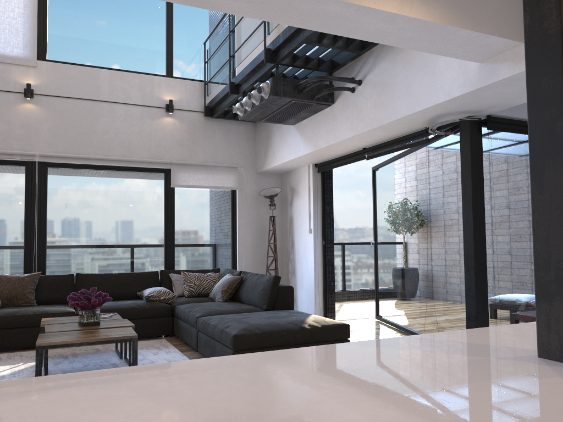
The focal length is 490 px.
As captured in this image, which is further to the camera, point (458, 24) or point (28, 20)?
point (28, 20)

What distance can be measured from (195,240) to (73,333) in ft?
10.7

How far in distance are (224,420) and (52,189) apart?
19.8 ft

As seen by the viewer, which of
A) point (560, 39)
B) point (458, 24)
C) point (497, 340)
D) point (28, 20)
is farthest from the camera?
point (28, 20)

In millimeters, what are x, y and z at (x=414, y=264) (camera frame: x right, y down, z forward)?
(1448, 501, 5295)

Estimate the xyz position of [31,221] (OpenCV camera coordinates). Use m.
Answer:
(-3.03, 0.03, 5.90)

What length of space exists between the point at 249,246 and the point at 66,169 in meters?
2.62

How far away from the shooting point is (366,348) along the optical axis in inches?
49.7

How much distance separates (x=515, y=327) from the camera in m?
1.54

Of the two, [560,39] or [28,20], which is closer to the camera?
[560,39]

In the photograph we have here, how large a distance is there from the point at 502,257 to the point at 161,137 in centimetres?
449

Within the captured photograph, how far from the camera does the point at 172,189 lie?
6.66m

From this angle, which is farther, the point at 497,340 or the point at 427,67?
the point at 427,67

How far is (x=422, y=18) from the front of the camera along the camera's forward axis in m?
2.70

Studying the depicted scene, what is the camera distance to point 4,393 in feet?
2.97

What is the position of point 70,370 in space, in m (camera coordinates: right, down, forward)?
(-1.69, 1.21, 3.90)

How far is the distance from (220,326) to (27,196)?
349 centimetres

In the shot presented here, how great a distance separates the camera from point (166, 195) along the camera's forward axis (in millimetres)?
6634

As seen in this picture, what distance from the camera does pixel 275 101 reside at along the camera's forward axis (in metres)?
5.02

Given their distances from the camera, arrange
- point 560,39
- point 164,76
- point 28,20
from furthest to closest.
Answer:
point 164,76 > point 28,20 > point 560,39

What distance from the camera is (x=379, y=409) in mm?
795

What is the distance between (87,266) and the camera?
6.18 meters

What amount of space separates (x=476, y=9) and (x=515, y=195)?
202 cm
